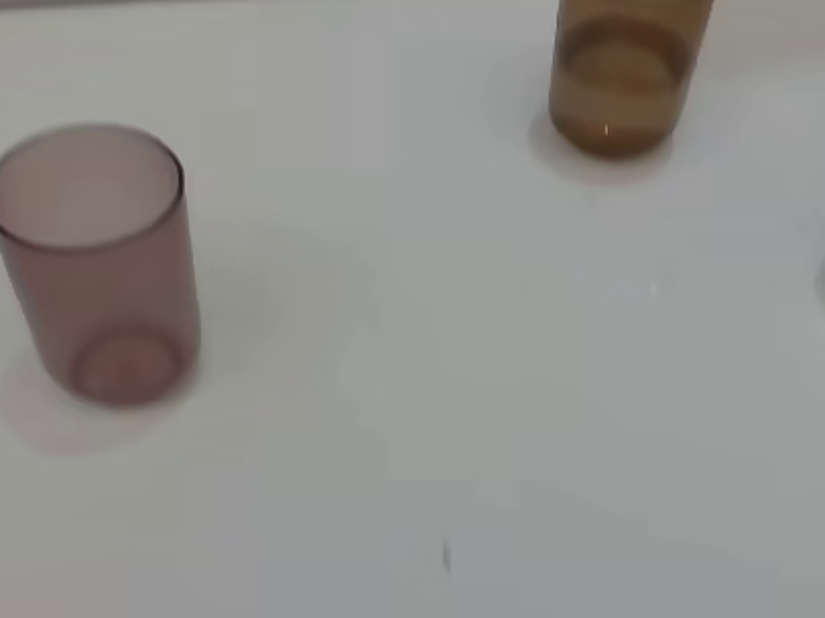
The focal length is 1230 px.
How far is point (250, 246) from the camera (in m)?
0.54
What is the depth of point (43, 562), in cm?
43.4
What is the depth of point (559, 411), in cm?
48.1
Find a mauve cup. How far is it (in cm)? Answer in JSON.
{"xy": [94, 263], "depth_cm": 40.8}
